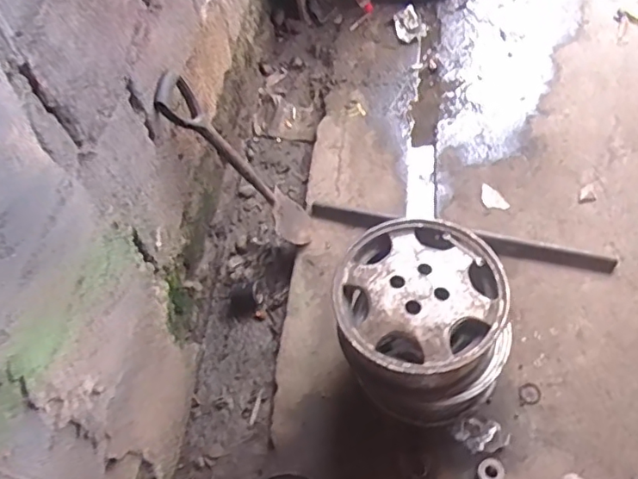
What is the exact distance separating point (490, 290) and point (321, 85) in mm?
1148

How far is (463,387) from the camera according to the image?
1264 mm

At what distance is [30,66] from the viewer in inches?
34.00

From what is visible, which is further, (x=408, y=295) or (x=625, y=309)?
(x=625, y=309)

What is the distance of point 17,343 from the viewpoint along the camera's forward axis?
831mm

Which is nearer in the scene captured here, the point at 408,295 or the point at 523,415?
the point at 408,295

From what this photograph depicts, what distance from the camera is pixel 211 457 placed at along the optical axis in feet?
4.690

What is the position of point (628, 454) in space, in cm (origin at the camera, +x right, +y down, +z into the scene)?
(71.3, 49.6, 127.5)

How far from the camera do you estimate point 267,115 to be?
2.057 metres

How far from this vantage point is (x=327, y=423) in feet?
4.594

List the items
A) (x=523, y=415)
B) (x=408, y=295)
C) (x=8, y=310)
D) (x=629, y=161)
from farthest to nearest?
(x=629, y=161) → (x=523, y=415) → (x=408, y=295) → (x=8, y=310)

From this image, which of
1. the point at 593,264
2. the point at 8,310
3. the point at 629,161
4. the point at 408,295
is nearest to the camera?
the point at 8,310

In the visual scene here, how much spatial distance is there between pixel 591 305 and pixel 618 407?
0.284 metres

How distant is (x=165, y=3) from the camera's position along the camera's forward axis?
4.228 feet

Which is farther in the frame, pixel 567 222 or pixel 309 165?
pixel 309 165

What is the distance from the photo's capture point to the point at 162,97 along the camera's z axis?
127.8cm

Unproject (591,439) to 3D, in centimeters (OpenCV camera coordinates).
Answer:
(64.2, 47.1, 130.4)

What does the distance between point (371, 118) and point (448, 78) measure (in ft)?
1.113

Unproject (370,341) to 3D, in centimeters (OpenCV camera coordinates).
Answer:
(10.9, 21.5, 119.3)

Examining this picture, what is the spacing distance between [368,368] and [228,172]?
0.850m

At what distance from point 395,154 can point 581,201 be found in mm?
598

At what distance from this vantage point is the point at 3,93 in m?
0.793

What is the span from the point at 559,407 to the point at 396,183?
805 mm
